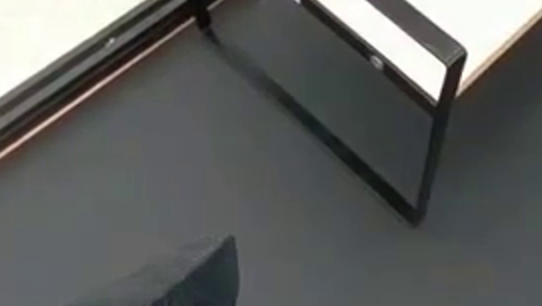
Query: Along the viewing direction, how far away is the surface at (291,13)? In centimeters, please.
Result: 46.8cm
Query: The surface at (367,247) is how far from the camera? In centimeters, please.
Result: 39.1cm
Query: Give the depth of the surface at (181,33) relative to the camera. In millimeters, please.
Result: 472mm
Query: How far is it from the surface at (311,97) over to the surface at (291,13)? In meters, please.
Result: 0.070m
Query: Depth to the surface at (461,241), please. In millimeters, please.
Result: 383mm
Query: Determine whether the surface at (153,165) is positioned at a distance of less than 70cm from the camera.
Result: yes
